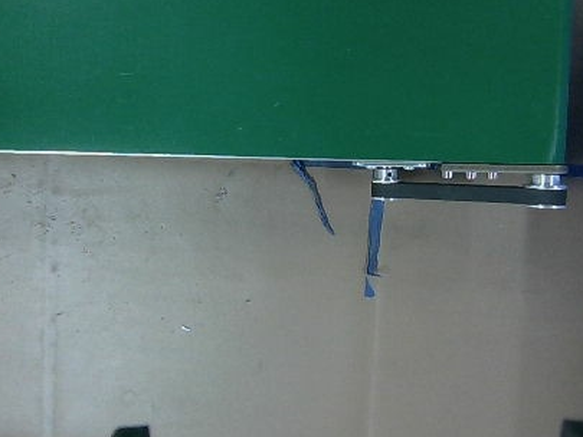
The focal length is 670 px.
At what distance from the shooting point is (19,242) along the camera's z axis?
20.48 inches

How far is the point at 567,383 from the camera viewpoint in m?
0.504

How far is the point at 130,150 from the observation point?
43.2cm

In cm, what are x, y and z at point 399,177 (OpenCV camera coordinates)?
(7.2, -2.7, 44.6)

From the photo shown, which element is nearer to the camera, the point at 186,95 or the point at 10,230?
the point at 186,95

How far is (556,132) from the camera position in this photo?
1.358 ft

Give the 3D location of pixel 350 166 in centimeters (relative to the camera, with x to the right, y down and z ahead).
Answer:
(4.4, -3.9, 49.3)

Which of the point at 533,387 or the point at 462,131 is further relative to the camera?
the point at 533,387

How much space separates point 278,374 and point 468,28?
288 mm

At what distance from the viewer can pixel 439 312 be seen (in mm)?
505

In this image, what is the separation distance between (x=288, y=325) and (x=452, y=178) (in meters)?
0.171

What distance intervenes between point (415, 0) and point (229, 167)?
0.182 metres

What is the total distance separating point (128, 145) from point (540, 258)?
0.306 m

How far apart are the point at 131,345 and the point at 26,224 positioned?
12.3 cm

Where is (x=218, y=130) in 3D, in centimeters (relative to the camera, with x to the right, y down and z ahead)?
(-4.7, -5.7, 42.7)

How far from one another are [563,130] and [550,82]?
0.101ft

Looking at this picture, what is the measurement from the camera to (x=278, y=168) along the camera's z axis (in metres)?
0.500

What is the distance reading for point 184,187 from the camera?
50.7 centimetres

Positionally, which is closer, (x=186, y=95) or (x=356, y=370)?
(x=186, y=95)

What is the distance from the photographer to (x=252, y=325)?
0.516 metres

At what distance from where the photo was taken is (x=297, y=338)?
20.25 inches
